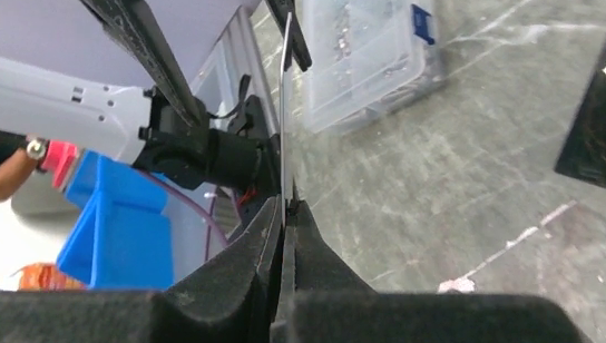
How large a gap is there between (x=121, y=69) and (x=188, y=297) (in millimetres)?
774

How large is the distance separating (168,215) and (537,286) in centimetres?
58.8

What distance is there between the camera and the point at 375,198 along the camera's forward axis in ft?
1.342

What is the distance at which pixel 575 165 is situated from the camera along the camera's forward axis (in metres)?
0.280

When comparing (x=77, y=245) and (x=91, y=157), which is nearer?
(x=77, y=245)

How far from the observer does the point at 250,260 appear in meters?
0.094

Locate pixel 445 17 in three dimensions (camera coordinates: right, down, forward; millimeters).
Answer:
(118, -128, 393)

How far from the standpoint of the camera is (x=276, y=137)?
56.3cm

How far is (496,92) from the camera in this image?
338mm

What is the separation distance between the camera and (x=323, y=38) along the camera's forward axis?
453mm

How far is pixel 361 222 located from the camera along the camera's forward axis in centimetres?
41.8

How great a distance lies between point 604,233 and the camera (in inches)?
10.31

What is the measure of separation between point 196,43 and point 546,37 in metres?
0.582

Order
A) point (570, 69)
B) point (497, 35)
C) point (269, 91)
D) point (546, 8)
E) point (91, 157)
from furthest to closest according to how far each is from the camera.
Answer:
point (91, 157)
point (269, 91)
point (497, 35)
point (546, 8)
point (570, 69)

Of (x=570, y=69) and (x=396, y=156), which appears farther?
(x=396, y=156)

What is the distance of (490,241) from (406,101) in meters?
0.139

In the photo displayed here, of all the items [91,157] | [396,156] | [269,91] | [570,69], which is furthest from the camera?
[91,157]

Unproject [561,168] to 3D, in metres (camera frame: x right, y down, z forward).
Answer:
(0.155, -0.002, 0.287)

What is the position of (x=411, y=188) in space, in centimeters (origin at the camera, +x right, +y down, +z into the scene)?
(8.5, 1.3, 38.1)

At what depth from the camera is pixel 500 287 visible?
30.3 cm

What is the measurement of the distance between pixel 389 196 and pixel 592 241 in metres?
0.161

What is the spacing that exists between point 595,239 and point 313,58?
286 mm

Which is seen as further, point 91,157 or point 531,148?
point 91,157
